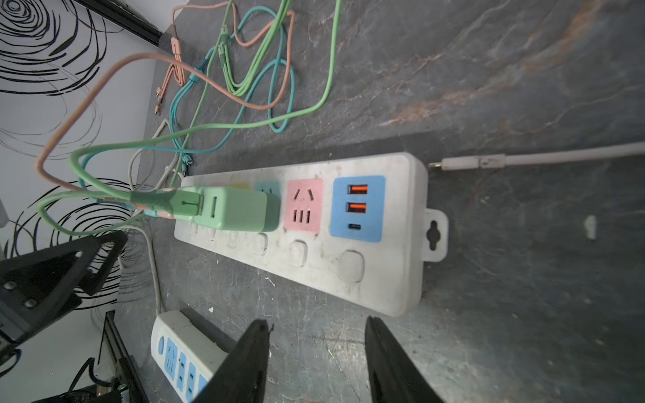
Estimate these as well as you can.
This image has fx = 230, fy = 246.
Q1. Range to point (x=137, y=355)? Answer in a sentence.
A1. In camera coordinates, point (x=137, y=355) has a depth of 0.420 m.

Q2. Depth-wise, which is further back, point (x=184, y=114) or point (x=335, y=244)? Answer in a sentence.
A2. Comparing point (x=184, y=114) with point (x=335, y=244), the object at greater depth is point (x=184, y=114).

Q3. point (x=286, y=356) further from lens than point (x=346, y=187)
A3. Yes.

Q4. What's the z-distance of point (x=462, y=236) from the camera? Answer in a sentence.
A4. From where the picture was taken, point (x=462, y=236) is about 0.119 m away.

